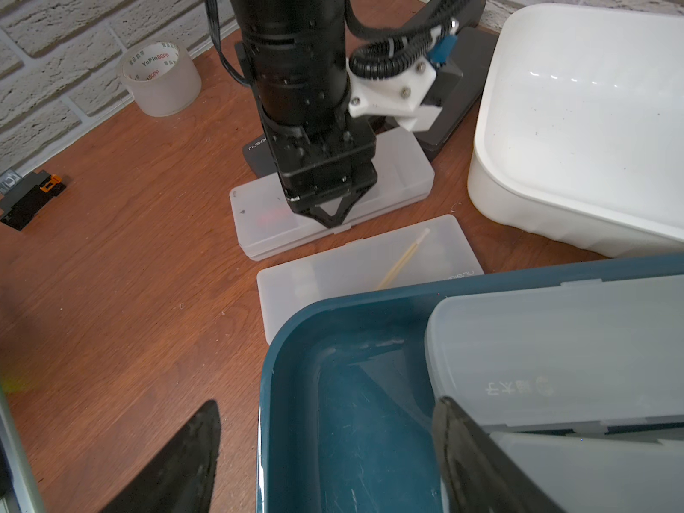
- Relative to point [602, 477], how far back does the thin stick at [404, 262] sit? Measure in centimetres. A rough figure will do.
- 12 cm
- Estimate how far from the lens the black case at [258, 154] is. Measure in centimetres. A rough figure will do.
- 34 cm
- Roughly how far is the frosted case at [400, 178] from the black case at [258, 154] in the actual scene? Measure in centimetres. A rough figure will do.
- 17 cm
